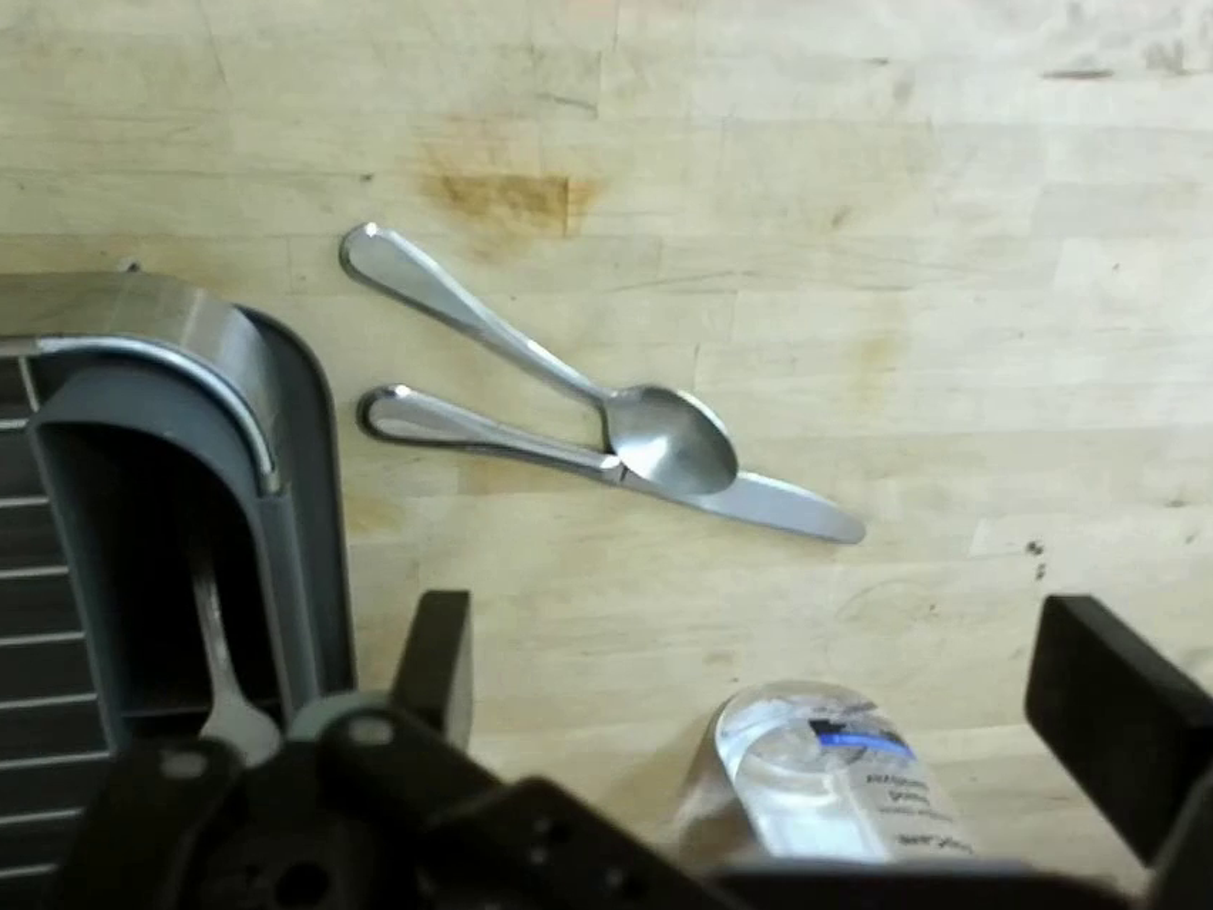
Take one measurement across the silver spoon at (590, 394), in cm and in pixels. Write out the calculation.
Actual size ≈ 20.0 cm
Edge pixels: (341, 257), (736, 475)
Size in the image = sqrt((736 - 341)^2 + (475 - 257)^2) = 451 px
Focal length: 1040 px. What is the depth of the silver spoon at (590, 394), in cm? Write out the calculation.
Depth = focal length * actual size / size in the image = 1040 * 20.0 / 451 = 46.1 cm
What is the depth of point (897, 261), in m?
0.449
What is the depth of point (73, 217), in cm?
38.6
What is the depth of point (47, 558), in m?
0.405
